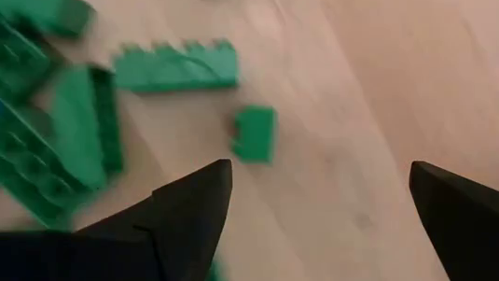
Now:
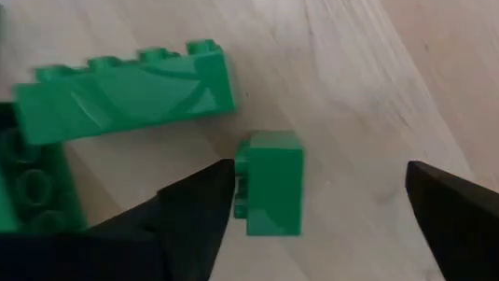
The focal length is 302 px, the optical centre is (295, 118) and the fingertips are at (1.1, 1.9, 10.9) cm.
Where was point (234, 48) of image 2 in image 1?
[240, 50]
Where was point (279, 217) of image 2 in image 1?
[257, 149]
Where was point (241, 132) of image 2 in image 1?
[236, 106]
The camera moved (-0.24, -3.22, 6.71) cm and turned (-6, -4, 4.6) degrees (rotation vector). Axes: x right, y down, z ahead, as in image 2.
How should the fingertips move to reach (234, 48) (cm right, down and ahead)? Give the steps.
Match in image 1: (240, 50)
Lens distortion: small
Without the rotation = (240, 50) rotated by (6, 4, -4.6) degrees = (254, 21)
Disparity in y = 21 - 48 = -27 px
Pixels from centre = 21 - 118 = -97 px
Depth = (focal length * move down - pixels from centre * move ahead) / disparity = (302 * (-3.22) - (-97) * 6.71) / (-27) = (-972.44 - (-650.87)) / (-27) = -321.57 / (-27) = 11.9 cm
Right of the camera = (x - centre x) * depth / focal length = (234 - 295) * 11.9 / 302 = -2.4 cm
Down from the camera = (y - centre y) * depth / focal length = (48 - 118) * 11.9 / 302 = -2.8 cm
From the fingertips = (right, down, depth) - fingertips = (-2.4, -2.8, 11.9) - (1.1, 1.9, 10.9) = (-3.5, -4.7, 1.0) cm
Between the fingers? no
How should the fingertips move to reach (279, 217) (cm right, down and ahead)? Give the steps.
Match in image 1: (257, 149)
Lens distortion: small
Without the rotation = (257, 149) rotated by (6, 4, -4.6) degrees = (280, 119)
Disparity in y = 119 - 217 = -98 px
Pixels from centre = 119 - 118 = 1 px
Depth = (focal length * move down - pixels from centre * move ahead) / disparity = (302 * (-3.22) - 1 * 6.71) / (-98) = (-972.44 - 6.71) / (-98) = -979.15 / (-98) = 10.0 cm
Right of the camera = (x - centre x) * depth / focal length = (279 - 295) * 10.0 / 302 = -0.5 cm
Down from the camera = (y - centre y) * depth / focal length = (217 - 118) * 10.0 / 302 = 3.3 cm
From the fingertips = (right, down, depth) - fingertips = (-0.5, 3.3, 10.0) - (1.1, 1.9, 10.9) = (-1.6, 1.4, -0.9) cm
Between the fingers? maybe
